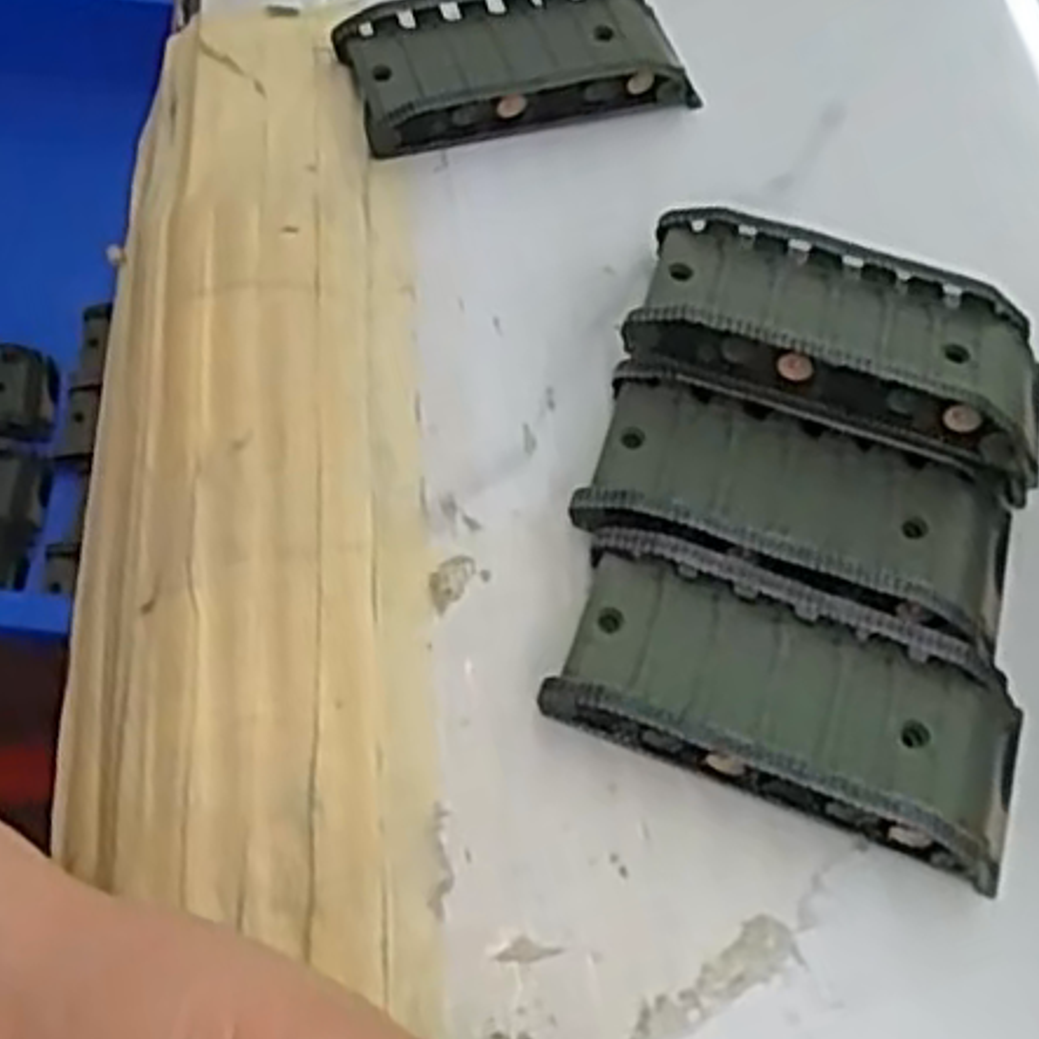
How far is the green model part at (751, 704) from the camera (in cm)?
28.9
